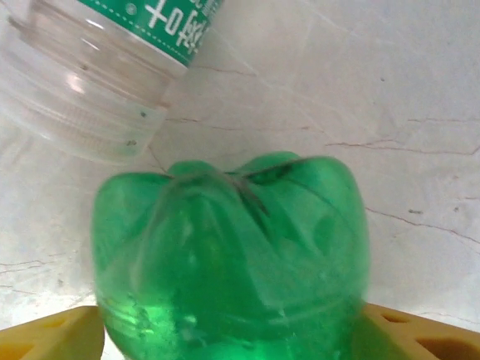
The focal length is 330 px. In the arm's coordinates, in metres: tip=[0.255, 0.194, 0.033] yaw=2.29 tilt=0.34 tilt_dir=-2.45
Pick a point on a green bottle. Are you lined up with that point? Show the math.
Green bottle: pixel (232, 274)
Where the gripper would land: (223, 323)
Gap right in the picture ~ 0.002 m
Gap up in the picture ~ 0.020 m
Picture right, in the arm's axes = (cos(yaw), sin(yaw)) = (cos(2.29), sin(2.29)) = (-0.659, 0.752)
Picture up, in the arm's axes = (-sin(yaw), cos(yaw)) = (-0.752, -0.659)
Move = gap right * picture right + gap up * picture up = 0.002 * (-0.659, 0.752) + 0.020 * (-0.752, -0.659) = (-0.016, -0.012) m
Goal = tip + move = (0.255, 0.194) + (-0.016, -0.012) = (0.239, 0.182) m
Length of the move = sqrt((-0.016)**2 + (-0.012)**2) = 0.02000 m
Lined up (within 0.02 m)? 0.02000 >= 0.02, so no
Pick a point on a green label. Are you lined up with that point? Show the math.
Green label: pixel (180, 31)
Where the gripper would land: (223, 323)
Gap right in the picture ~ -0.009 m
Gap up in the picture ~ 0.075 m
Picture right, in the arm's axes = (cos(yaw), sin(yaw)) = (cos(2.29), sin(2.29)) = (-0.659, 0.752)
Picture up, in the arm's axes = (-sin(yaw), cos(yaw)) = (-0.752, -0.659)
Move = gap right * picture right + gap up * picture up = -0.009 * (-0.659, 0.752) + 0.075 * (-0.752, -0.659) = (-0.050, -0.056) m
Goal = tip + move = (0.255, 0.194) + (-0.050, -0.056) = (0.205, 0.138) m
Length of the move = sqrt((-0.050)**2 + (-0.056)**2) = 0.075 m
Lined up (within 0.02 m)? 0.075 >= 0.02, so no
